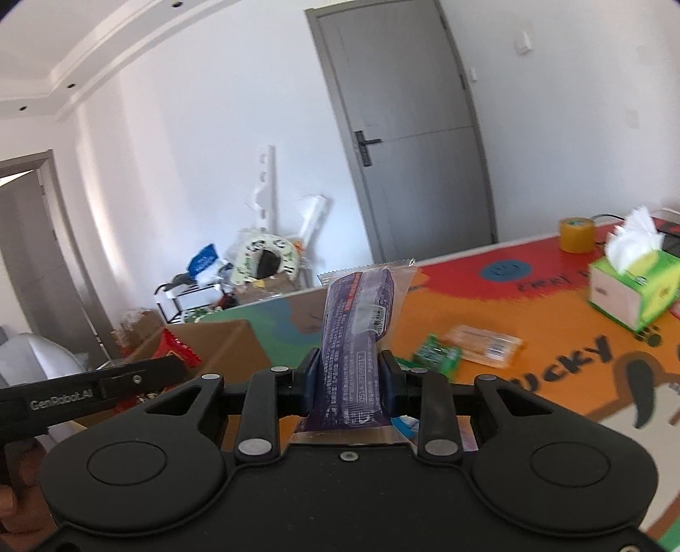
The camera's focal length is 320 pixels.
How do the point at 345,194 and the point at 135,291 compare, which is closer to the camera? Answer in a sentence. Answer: The nearer one is the point at 345,194.
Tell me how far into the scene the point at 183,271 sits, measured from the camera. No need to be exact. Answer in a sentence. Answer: Its depth is about 7 feet.
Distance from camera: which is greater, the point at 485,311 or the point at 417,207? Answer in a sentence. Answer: The more distant is the point at 417,207.
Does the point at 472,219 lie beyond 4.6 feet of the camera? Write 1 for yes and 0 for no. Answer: 1
